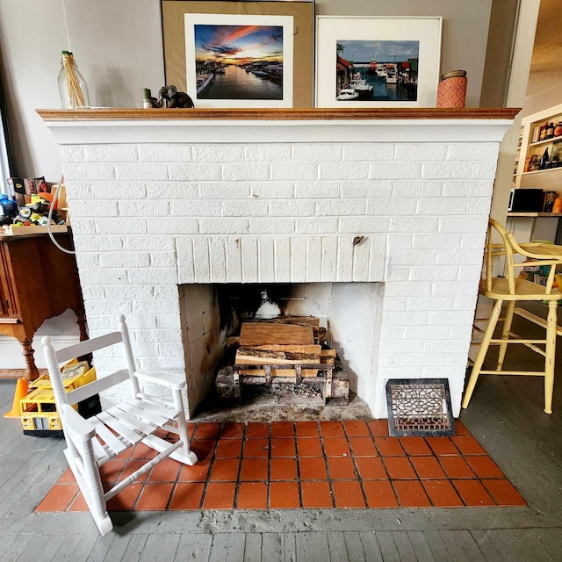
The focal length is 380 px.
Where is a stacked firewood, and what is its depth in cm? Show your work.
Pixel: (283, 345)
Opposite edges: (238, 348), (334, 349)
Span in the image = sqrt((334 - 238)^2 + (349 - 348)^2) = 96 px
True span ≈ 42.5 cm
Distance = focal length * true span / span in the image = 380 * 42.5 / 96 = 168.2 cm
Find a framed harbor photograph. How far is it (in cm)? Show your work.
Pixel: (377, 61)
Opposite edges: (316, 63), (439, 59)
Span in the image = sqrt((439 - 316)^2 + (63 - 59)^2) = 123 px
True span ≈ 50.7 cm
Distance = focal length * true span / span in the image = 380 * 50.7 / 123 = 156.6 cm
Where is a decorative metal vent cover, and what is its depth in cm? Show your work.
Pixel: (419, 407)
Opposite edges: (386, 399), (452, 416)
Span in the image = sqrt((452 - 386)^2 + (416 - 399)^2) = 68 px
True span ≈ 26.9 cm
Distance = focal length * true span / span in the image = 380 * 26.9 / 68 = 150.3 cm
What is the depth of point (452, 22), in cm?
153.1
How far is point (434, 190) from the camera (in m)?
1.334
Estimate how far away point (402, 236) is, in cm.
137.1
